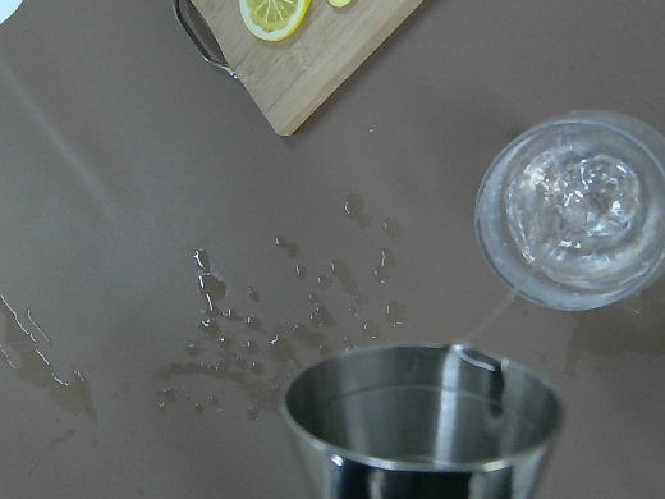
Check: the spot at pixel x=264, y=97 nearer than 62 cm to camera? yes
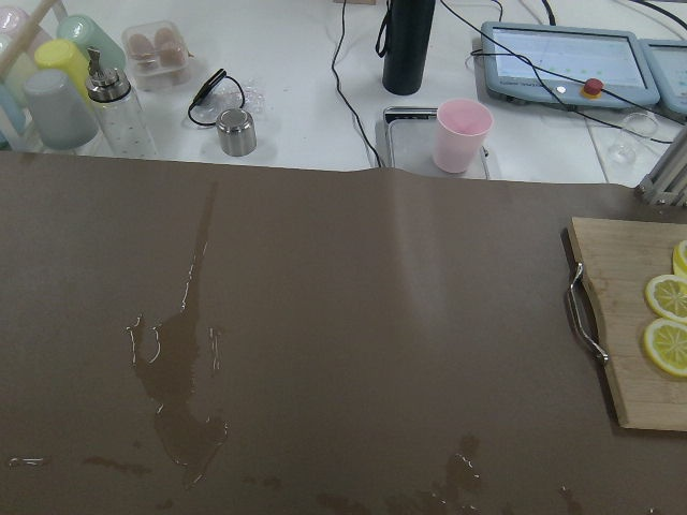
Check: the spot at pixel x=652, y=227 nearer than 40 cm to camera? no
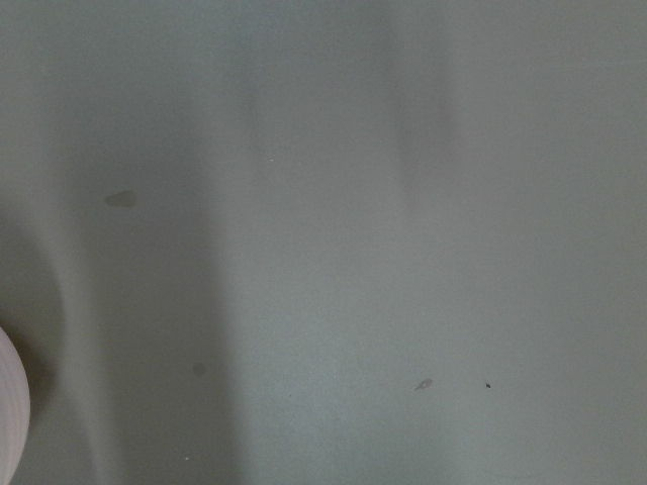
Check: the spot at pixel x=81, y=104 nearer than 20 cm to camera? no
